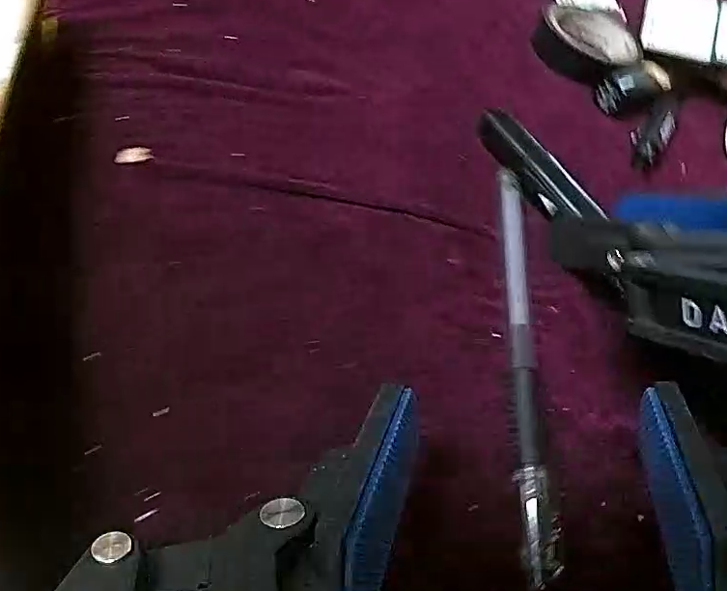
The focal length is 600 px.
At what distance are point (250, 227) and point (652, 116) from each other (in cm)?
19.3

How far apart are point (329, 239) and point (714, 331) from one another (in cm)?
11.7

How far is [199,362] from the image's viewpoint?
0.158 meters

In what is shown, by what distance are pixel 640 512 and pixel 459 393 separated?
6.3 cm

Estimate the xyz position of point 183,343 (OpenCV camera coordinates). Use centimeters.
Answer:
(-5.1, 1.3, 16.0)

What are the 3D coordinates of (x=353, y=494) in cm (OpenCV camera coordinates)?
(-0.3, 3.1, 9.1)

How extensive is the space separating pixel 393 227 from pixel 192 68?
11.0cm

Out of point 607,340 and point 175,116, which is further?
point 175,116

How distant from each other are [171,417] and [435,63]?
0.187 m

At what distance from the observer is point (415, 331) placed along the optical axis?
17.3 centimetres

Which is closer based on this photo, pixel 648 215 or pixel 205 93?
pixel 648 215

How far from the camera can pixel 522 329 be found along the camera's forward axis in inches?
7.00

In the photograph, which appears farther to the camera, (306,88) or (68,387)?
(306,88)

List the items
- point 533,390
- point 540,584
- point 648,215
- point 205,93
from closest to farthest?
1. point 540,584
2. point 533,390
3. point 648,215
4. point 205,93

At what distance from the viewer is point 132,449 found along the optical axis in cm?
14.1

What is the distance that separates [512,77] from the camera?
253 mm

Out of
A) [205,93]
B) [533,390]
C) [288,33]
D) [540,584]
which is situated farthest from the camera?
[288,33]

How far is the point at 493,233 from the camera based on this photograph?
0.199 m

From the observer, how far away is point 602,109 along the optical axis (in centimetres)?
25.2

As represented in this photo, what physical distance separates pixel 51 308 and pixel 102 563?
4.03 inches

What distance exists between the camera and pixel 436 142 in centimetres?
22.0

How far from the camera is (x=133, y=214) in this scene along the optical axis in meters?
0.180

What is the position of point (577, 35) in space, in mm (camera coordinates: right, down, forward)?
(110, -140, 281)
